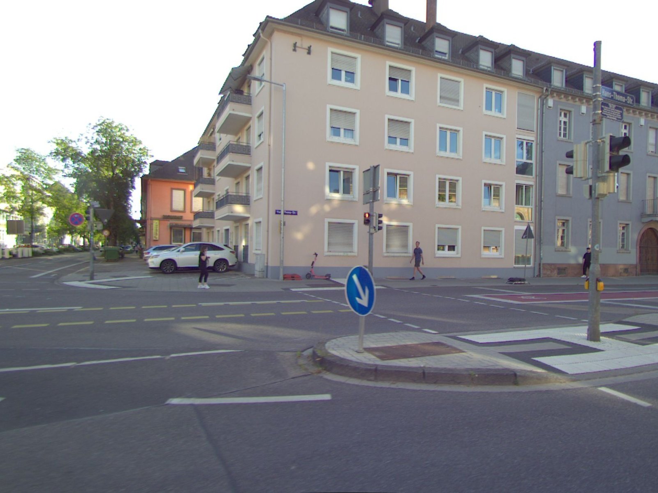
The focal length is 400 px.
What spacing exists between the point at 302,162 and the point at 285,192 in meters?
1.63

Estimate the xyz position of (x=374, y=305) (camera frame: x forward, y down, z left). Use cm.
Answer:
(479, 67, -54)

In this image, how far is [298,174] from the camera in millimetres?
19164

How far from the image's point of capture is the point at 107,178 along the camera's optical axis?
133 ft

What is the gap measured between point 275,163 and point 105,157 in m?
27.7

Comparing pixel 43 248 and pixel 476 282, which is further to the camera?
pixel 43 248

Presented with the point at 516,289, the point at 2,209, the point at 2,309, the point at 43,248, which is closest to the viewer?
the point at 2,309

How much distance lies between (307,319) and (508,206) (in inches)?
772

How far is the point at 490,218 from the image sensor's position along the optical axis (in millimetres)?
23327

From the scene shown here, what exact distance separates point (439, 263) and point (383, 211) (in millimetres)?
4405

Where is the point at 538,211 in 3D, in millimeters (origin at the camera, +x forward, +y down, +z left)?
(24656, -2079, -13083)

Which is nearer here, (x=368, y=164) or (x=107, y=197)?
(x=368, y=164)

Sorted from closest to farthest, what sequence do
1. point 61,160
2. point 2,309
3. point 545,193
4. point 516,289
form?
point 2,309 → point 516,289 → point 545,193 → point 61,160

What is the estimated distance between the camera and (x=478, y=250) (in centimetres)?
2300

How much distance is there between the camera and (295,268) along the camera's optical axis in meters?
19.2

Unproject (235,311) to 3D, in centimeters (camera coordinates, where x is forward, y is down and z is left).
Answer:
(906, 137, 205)

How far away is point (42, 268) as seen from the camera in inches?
1007

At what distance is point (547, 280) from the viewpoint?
67.6ft

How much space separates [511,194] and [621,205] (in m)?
10.0

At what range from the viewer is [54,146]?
133 ft

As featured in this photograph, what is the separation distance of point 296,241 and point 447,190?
34.7 feet

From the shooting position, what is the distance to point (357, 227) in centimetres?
2022

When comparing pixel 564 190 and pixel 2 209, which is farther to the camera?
pixel 2 209
